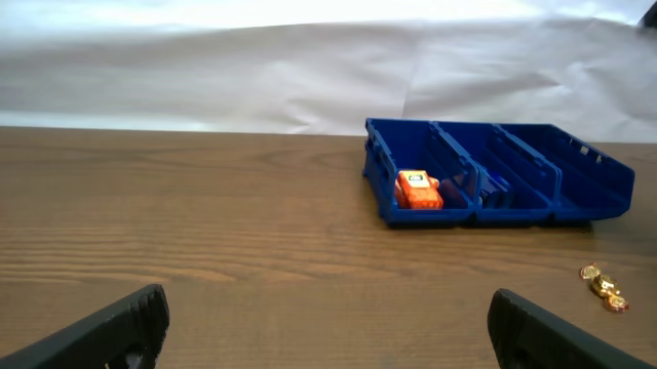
Q1. How far ahead of the fingertips, in the direction they point, is the blue three-compartment tray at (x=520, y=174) (inches)? Digits only.
A1. 13.3

Q2. Horizontally speaking, is the blue three-compartment tray right of the tool tip?
A2. Yes

